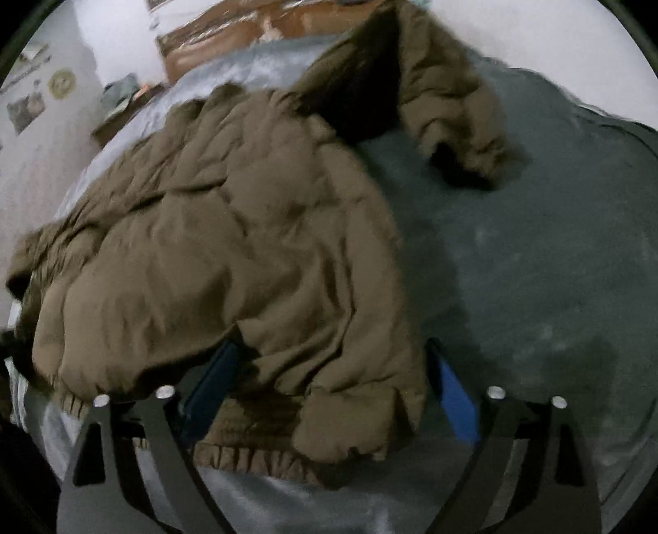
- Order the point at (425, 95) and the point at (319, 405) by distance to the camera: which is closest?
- the point at (319, 405)
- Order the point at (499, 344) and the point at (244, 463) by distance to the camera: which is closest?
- the point at (244, 463)
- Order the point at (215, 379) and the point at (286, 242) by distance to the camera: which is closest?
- the point at (215, 379)
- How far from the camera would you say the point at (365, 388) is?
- 9.4 cm
